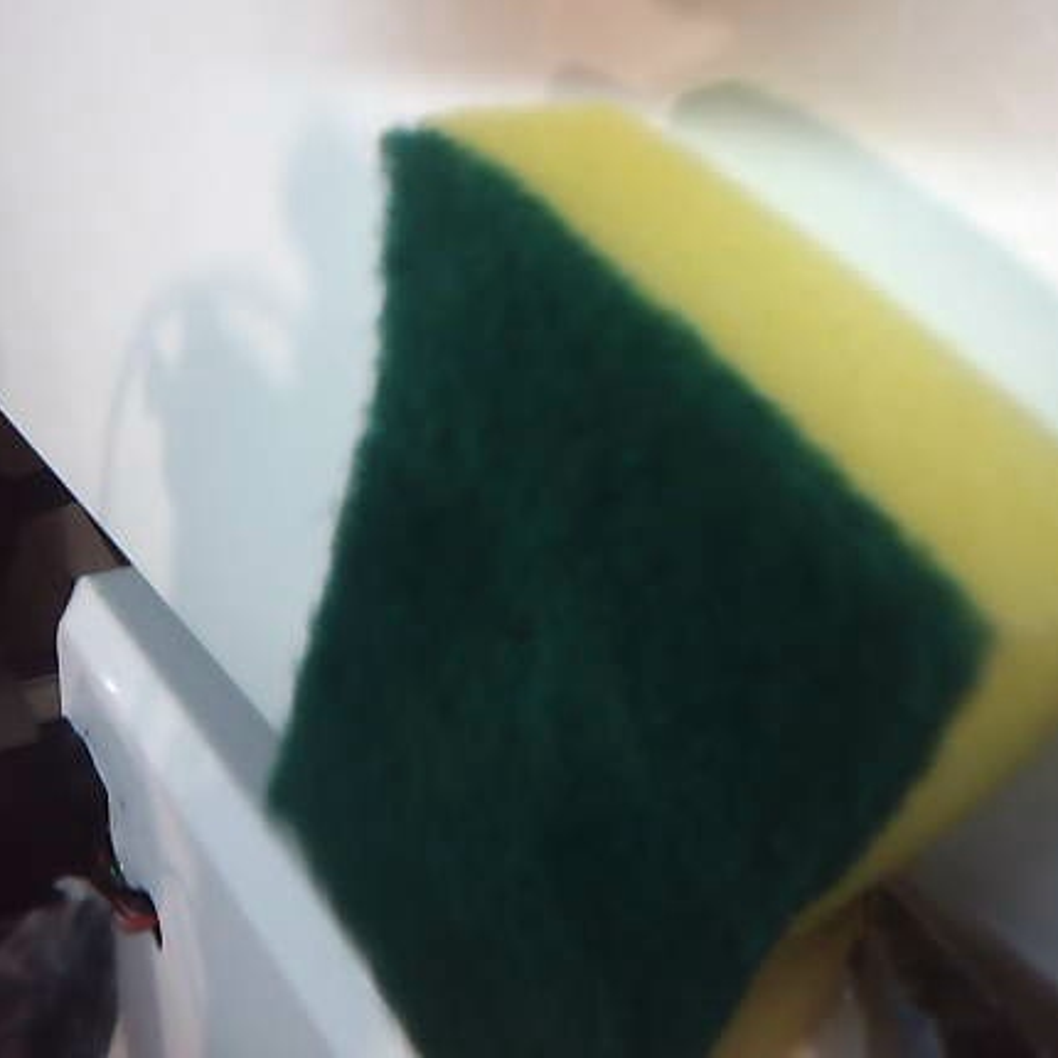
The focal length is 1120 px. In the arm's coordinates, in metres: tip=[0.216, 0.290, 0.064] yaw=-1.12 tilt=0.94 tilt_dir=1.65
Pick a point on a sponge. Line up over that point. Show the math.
Sponge: at (717, 584)
Spot straight below the gripper: (570, 865)
Offset right in the image ≈ 0.016 m
Offset up in the image ≈ 0.031 m
Image right, in the arm's axes = (cos(yaw), sin(yaw)) = (cos(-1.12), sin(-1.12)) = (0.436, -0.900)
Image up, in the arm's axes = (-sin(yaw), cos(yaw)) = (0.900, 0.436)
Move = offset right × image right + offset up × image up = 0.016 × (0.436, -0.900) + 0.031 × (0.900, 0.436) = (0.035, -0.001) m
Goal = tip + move = (0.216, 0.290) + (0.035, -0.001) = (0.251, 0.289) m
Distance to move = √(0.035² + (-0.001)²) = 0.035 m
Lined up before moving (within 0.02 m)? 0.035 ≥ 0.02, so no
